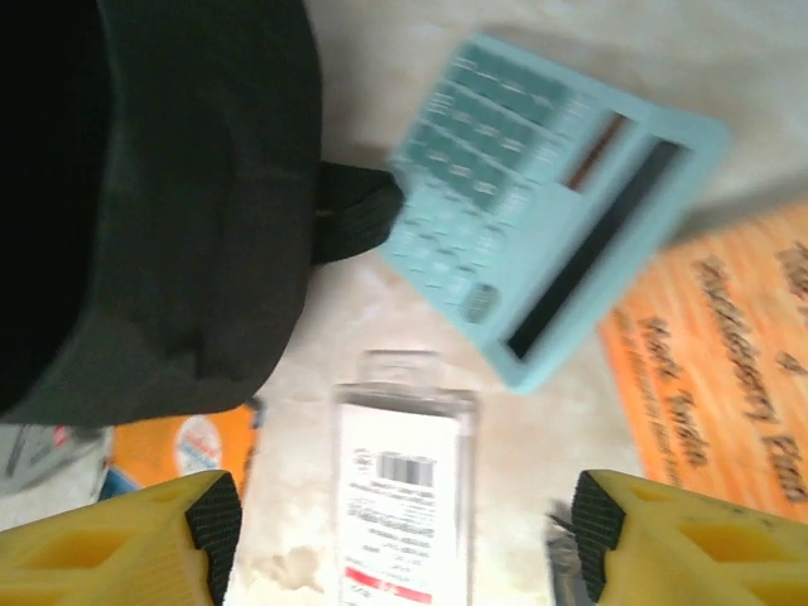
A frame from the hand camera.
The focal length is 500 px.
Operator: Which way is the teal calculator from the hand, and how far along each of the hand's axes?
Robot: 5.9 centimeters right / 3.1 centimeters up / 14.2 centimeters forward.
